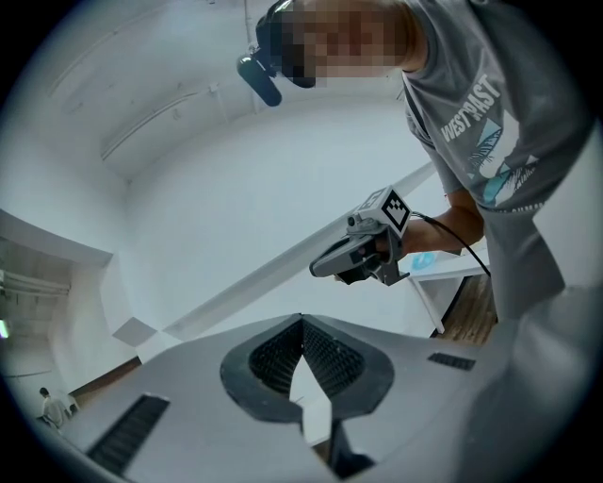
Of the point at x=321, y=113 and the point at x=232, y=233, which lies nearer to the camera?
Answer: The point at x=232, y=233.
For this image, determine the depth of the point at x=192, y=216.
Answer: 32.5 inches.
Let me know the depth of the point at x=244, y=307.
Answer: Looks like 36.8 inches.
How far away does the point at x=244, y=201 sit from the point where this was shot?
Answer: Looks like 35.2 inches.
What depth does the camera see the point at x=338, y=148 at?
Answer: 43.1 inches.
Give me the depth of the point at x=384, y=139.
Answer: Roughly 48.6 inches from the viewpoint.
